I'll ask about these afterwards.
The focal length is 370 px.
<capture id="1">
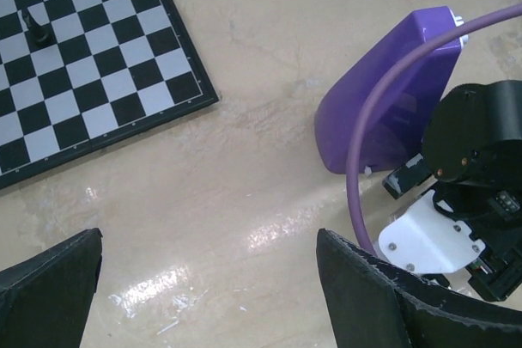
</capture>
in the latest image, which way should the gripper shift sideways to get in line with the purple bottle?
right
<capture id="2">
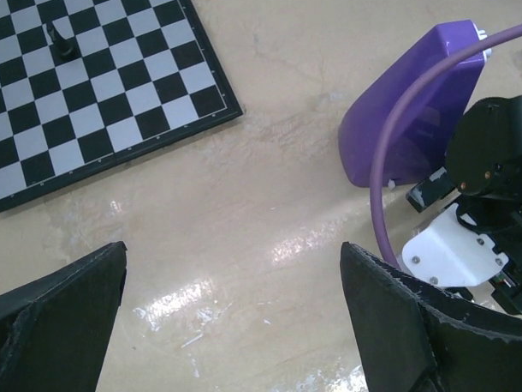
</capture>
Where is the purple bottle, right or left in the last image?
right
